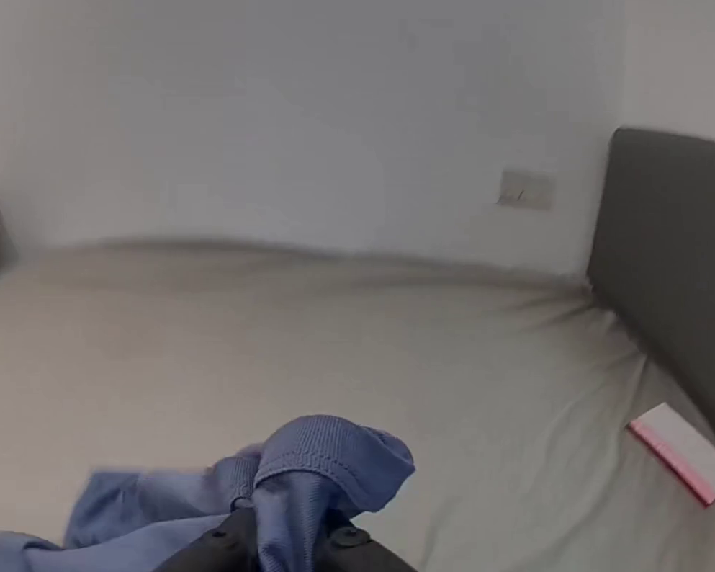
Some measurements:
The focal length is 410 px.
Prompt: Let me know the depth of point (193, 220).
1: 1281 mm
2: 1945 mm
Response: 1

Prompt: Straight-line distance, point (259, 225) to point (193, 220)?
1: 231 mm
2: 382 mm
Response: 1

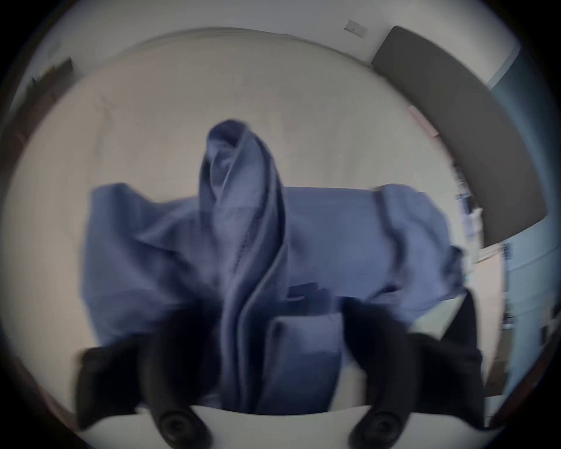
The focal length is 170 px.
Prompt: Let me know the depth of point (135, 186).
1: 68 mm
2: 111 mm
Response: 2

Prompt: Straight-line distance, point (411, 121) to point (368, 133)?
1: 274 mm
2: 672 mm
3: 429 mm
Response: 3

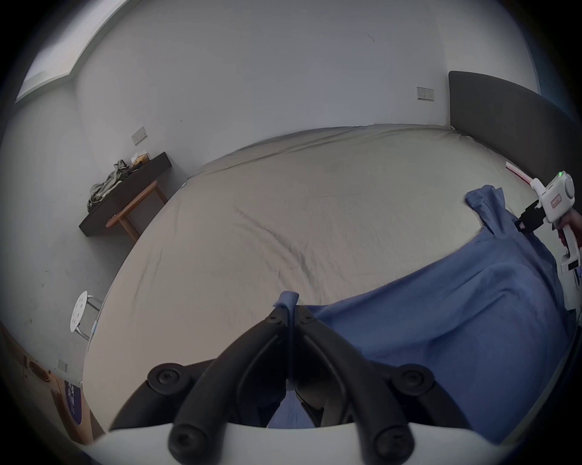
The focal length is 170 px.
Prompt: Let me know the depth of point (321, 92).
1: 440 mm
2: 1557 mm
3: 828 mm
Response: 3

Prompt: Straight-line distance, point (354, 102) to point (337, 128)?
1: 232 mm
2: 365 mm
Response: 1

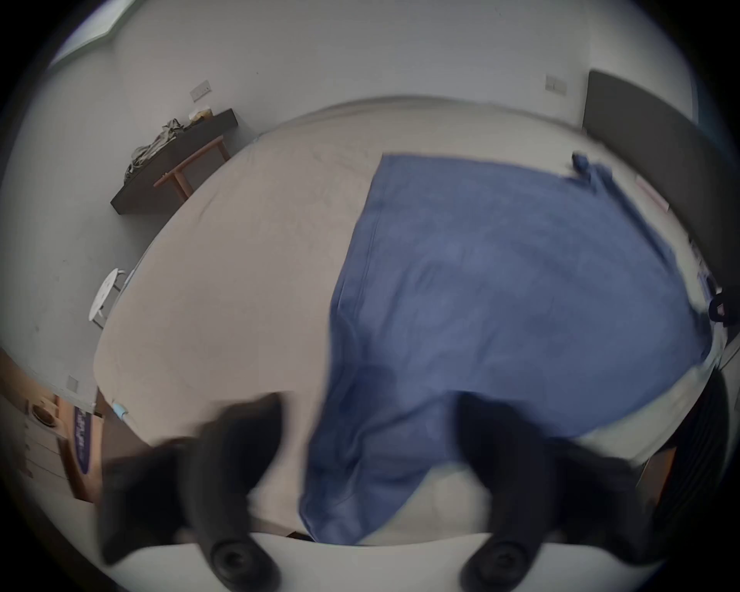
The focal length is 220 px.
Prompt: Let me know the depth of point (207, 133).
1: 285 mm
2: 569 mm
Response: 2

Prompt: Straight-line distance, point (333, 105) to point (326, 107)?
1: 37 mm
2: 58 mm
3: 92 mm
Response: 3

